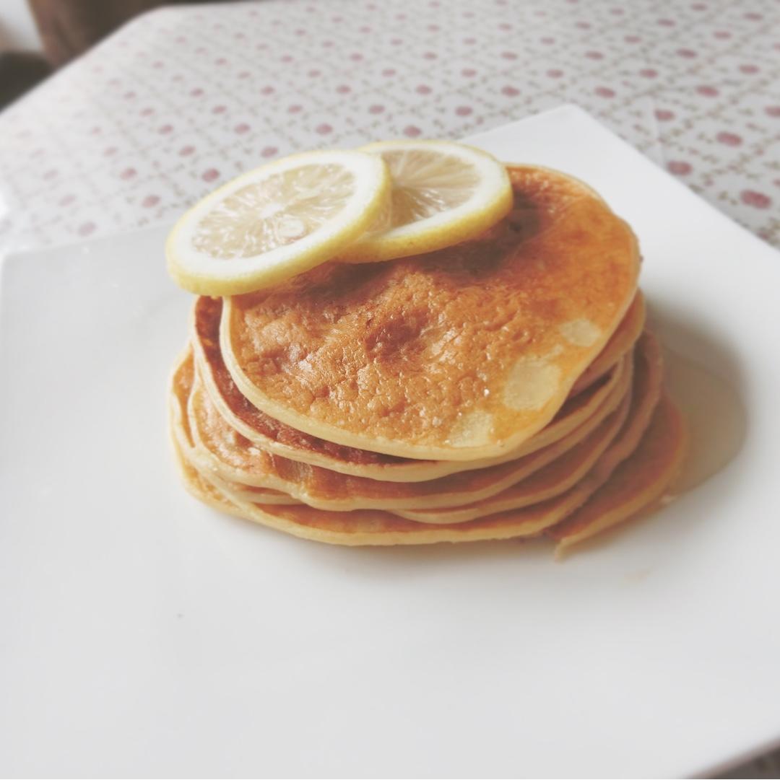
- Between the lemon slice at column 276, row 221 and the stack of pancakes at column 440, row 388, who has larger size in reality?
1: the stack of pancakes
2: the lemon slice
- 1
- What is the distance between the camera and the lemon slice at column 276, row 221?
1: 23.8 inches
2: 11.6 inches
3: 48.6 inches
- 2
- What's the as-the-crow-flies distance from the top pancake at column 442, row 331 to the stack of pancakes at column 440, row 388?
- 0.7 inches.
